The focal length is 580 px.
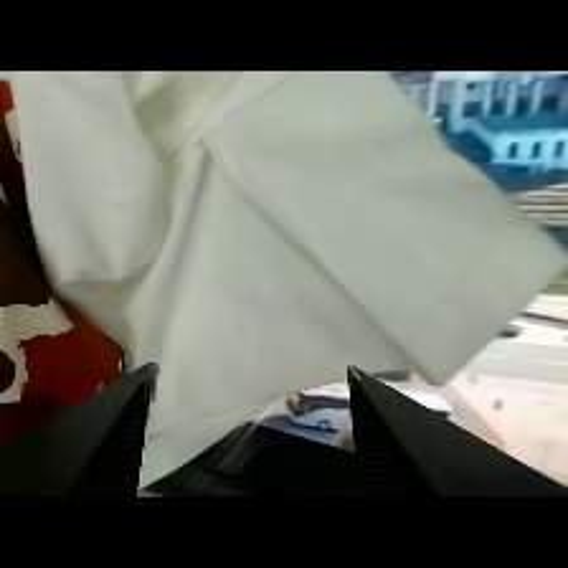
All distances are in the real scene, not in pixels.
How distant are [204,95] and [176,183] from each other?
41 mm

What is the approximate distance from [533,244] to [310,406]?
0.386 ft

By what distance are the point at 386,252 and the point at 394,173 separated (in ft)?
0.105

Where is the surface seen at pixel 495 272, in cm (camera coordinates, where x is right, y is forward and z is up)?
(9.8, 22.9, 1.7)

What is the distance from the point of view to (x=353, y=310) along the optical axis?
0.251 meters

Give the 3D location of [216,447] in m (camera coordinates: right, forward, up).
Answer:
(-0.015, 0.301, -0.068)

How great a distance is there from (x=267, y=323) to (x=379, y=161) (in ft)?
0.283

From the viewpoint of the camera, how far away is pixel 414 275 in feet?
0.784

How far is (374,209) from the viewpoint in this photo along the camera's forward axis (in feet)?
0.798

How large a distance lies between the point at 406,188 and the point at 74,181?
156mm

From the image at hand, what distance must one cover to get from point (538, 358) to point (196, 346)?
0.148m

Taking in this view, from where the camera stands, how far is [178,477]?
31.4 centimetres

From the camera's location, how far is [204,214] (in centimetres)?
26.8

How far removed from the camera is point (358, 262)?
24.6 cm

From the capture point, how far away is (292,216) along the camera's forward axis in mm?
252

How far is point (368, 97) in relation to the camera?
0.758 feet

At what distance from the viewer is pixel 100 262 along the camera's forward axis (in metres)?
0.286

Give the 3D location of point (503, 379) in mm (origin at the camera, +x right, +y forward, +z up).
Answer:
(104, 237, -26)
